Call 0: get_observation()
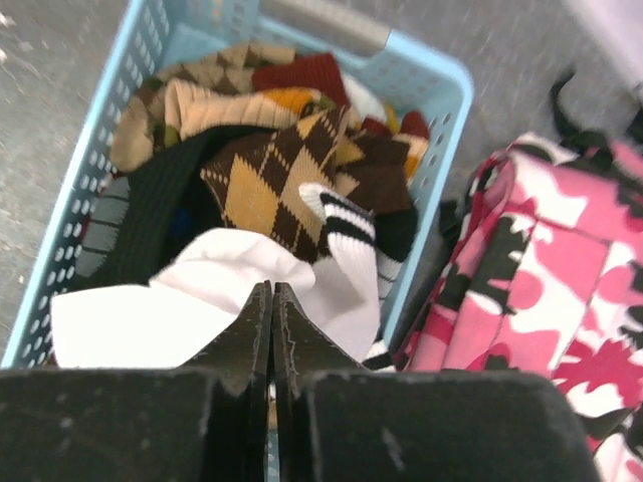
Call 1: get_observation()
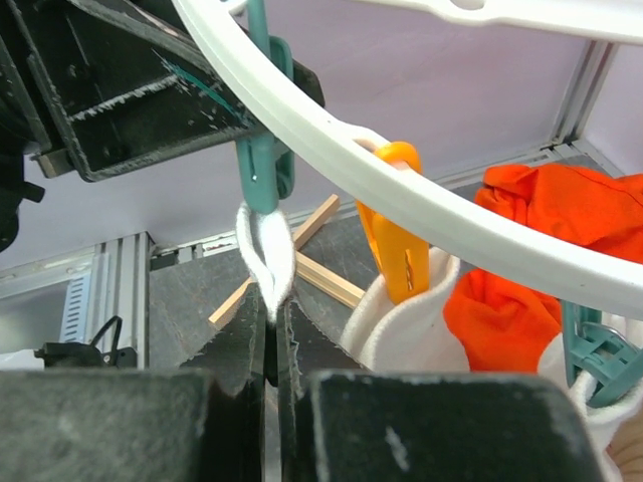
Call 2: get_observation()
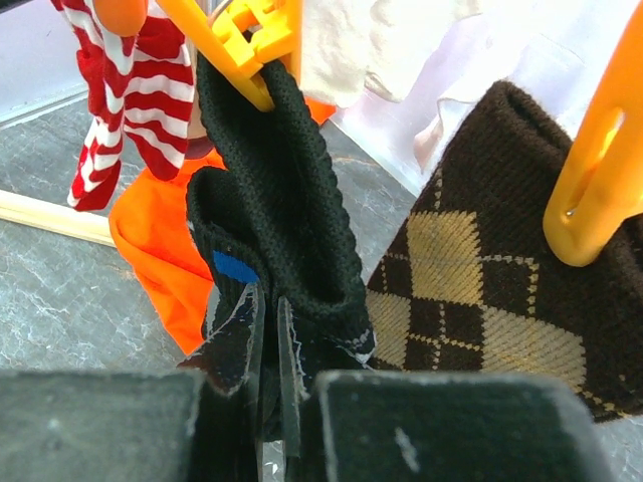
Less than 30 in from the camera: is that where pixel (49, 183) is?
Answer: yes
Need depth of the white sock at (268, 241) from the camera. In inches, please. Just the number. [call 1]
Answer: 5.8
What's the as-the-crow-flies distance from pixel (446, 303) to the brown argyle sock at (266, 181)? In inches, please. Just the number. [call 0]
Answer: 6.8
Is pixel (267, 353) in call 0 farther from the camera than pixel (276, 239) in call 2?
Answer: no
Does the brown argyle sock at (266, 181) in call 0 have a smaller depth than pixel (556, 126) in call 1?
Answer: yes
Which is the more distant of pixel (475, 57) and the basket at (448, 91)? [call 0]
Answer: pixel (475, 57)
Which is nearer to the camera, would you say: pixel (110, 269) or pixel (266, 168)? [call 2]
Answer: pixel (266, 168)
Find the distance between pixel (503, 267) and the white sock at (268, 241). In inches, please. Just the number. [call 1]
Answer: 2.9
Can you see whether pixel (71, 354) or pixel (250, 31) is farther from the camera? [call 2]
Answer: pixel (71, 354)
